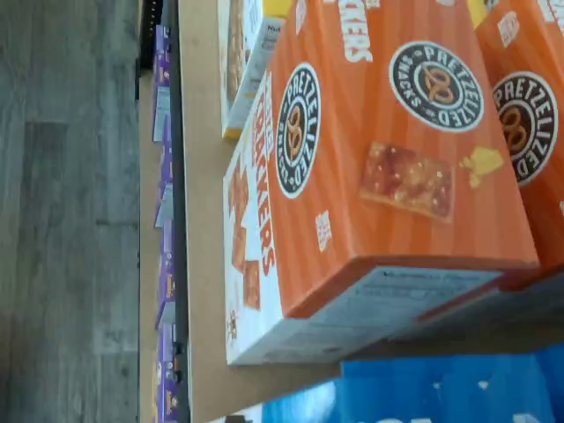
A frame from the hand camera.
If I'm looking through this camera, how far away is pixel (51, 198)? No need to be exact.
=> 109 cm
Relative to the camera, is pixel (44, 170) farther off than pixel (491, 236)?
=> yes
At what distance from the camera does pixel (481, 308) appear? No need to be exact.
=> 31 cm
Which of pixel (91, 346) and pixel (247, 330) is at the greater distance from the camera?
=> pixel (91, 346)
Please report the distance between the lens and pixel (342, 122). No need to be exact.
=> 19 cm
